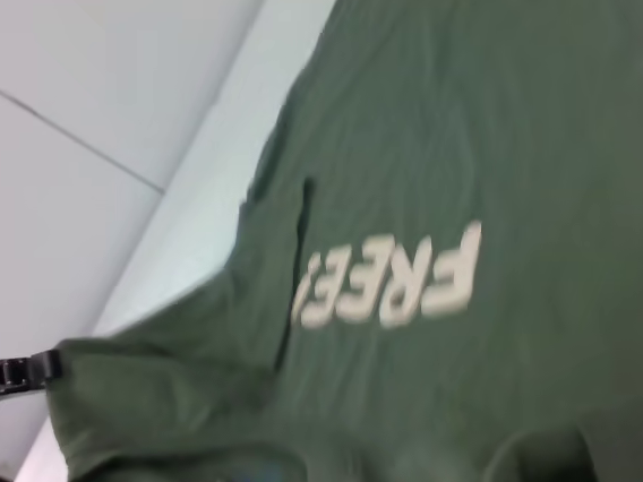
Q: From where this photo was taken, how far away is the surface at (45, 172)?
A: Maybe 903 mm.
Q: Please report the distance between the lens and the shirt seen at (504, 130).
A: Roughly 388 mm from the viewpoint.
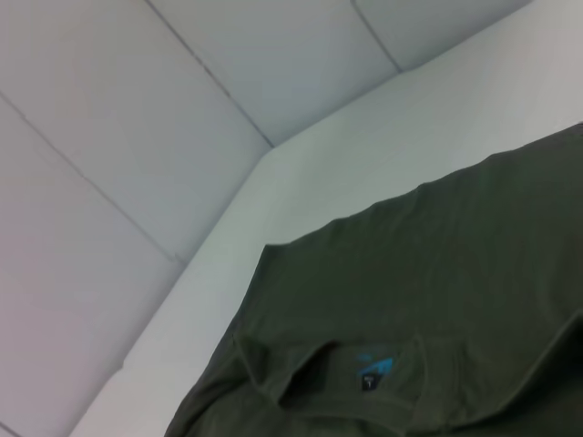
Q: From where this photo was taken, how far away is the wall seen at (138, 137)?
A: Maybe 1038 mm.
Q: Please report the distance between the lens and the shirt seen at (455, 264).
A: Roughly 489 mm from the viewpoint.
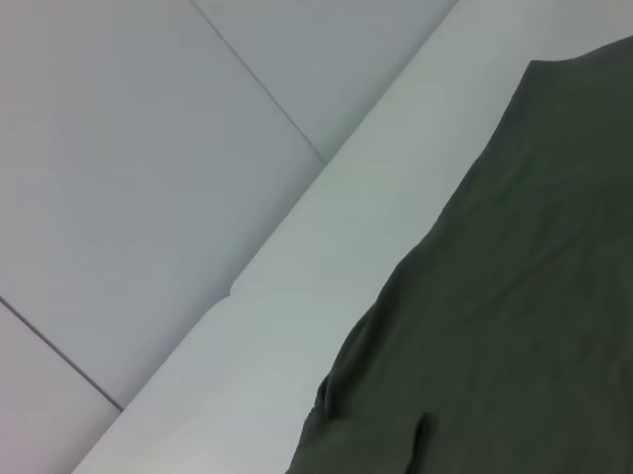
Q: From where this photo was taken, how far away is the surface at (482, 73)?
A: Maybe 870 mm.
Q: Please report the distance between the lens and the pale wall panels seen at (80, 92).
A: Roughly 852 mm from the viewpoint.
